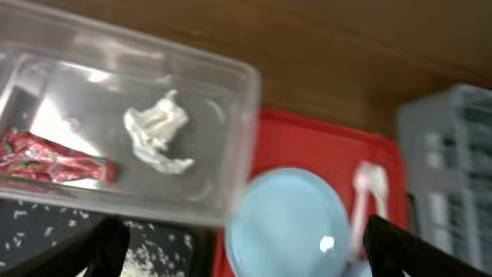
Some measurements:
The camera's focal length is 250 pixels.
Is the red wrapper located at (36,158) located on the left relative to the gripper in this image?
yes
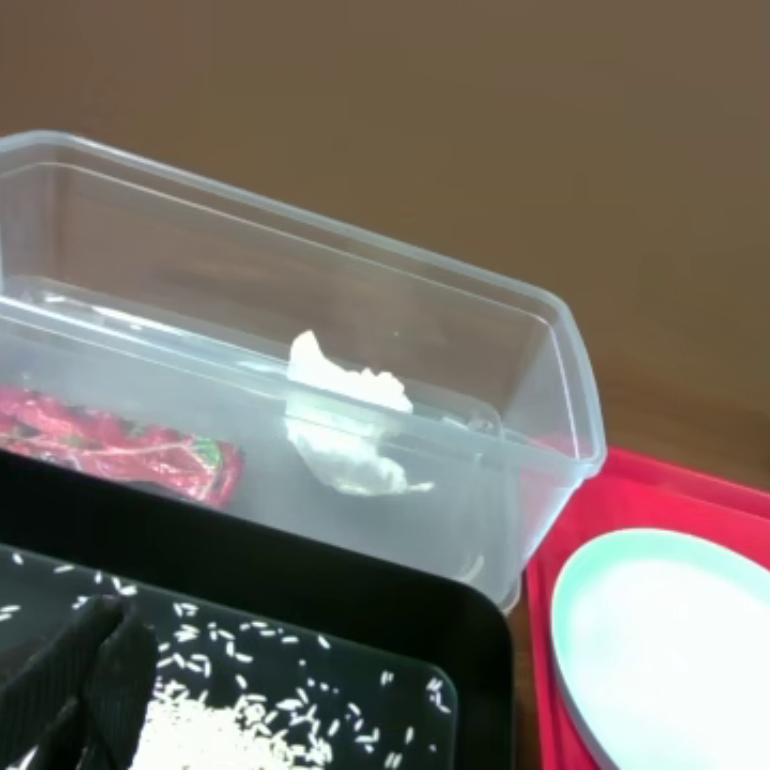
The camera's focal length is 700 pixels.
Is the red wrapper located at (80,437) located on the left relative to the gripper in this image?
yes
